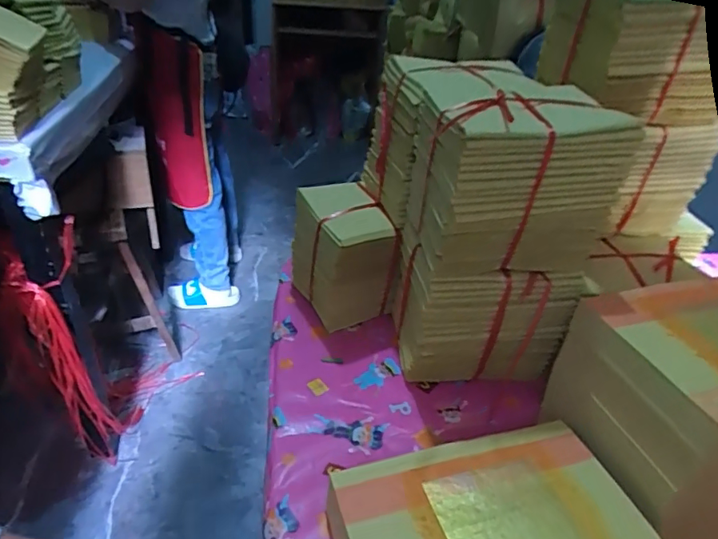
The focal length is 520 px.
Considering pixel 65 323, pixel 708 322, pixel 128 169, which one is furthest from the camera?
pixel 128 169

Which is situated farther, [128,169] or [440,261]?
[128,169]

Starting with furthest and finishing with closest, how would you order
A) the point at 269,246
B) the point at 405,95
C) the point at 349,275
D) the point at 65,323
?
the point at 269,246
the point at 65,323
the point at 349,275
the point at 405,95

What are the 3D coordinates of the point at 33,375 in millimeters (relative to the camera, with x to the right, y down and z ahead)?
(-830, 271, 1337)

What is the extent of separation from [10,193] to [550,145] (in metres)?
0.899

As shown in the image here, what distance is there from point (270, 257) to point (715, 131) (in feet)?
5.099

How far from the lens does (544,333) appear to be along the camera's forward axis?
0.554m

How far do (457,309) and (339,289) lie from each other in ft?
0.497

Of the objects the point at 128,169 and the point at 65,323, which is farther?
the point at 128,169

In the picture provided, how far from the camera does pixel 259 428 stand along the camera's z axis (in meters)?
1.404

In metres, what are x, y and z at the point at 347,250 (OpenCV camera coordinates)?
(-0.013, -0.020, 0.568)

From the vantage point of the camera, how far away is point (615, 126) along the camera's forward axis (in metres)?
0.422

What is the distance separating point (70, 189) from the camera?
1436mm

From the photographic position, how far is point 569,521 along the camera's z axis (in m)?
0.422

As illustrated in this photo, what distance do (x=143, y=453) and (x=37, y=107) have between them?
85.1cm

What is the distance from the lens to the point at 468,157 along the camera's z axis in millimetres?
417

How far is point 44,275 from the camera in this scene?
107.9 cm

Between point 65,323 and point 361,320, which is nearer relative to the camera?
point 361,320

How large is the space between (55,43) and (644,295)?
1113 mm

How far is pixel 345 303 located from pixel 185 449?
0.934 meters

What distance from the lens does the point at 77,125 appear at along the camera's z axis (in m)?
1.086

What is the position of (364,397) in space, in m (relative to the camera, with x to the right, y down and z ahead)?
(0.007, 0.140, 0.574)

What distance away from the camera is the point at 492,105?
1.453 feet
